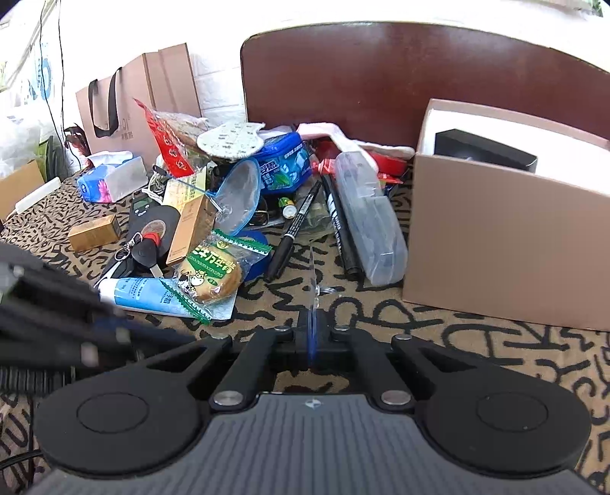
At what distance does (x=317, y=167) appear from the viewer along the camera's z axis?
347 mm

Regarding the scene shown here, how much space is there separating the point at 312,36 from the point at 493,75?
281 millimetres

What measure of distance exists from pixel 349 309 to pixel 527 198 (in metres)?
0.146

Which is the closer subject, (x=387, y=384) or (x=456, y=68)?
(x=387, y=384)

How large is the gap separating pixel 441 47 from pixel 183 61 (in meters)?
0.458

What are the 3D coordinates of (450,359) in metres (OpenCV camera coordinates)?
(0.040, 0.033, 0.072)

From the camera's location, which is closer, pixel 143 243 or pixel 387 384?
pixel 387 384

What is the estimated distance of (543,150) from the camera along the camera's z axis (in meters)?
0.290

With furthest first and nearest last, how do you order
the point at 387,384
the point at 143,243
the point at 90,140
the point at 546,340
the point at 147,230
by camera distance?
the point at 90,140, the point at 147,230, the point at 143,243, the point at 546,340, the point at 387,384

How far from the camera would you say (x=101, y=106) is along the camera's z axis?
1.419ft

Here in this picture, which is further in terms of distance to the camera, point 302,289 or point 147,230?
point 147,230

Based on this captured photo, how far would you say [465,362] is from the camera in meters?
0.068

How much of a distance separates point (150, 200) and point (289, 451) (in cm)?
40.9

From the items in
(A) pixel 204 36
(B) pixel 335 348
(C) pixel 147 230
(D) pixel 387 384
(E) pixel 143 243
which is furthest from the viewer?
(A) pixel 204 36

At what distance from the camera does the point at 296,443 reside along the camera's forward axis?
0.041 meters

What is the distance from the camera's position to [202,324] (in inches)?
8.02

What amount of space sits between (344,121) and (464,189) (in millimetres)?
330

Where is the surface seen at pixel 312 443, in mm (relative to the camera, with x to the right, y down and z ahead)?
(0, 34, 41)

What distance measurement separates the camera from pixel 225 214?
286 millimetres

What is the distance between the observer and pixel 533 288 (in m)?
0.156

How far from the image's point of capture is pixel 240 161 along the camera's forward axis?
11.75 inches

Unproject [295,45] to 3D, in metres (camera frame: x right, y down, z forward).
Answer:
(-0.030, -0.330, 0.376)

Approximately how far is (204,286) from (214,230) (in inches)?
2.81
